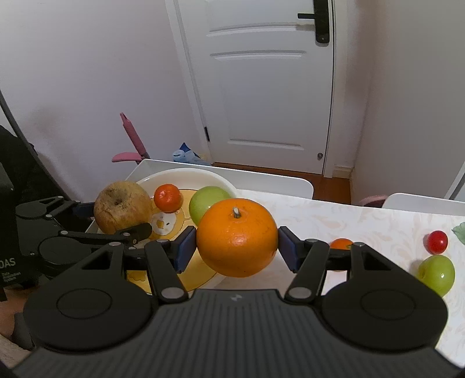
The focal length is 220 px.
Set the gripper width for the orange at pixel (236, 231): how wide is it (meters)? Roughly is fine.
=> 0.05 meters.
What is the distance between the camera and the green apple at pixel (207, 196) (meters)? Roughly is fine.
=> 0.24 meters.
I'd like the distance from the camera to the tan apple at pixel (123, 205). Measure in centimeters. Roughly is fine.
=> 21 centimeters.
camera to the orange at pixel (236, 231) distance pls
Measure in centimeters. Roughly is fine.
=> 12 centimeters.
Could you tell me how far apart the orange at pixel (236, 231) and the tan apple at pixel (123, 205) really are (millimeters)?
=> 152 millimeters.
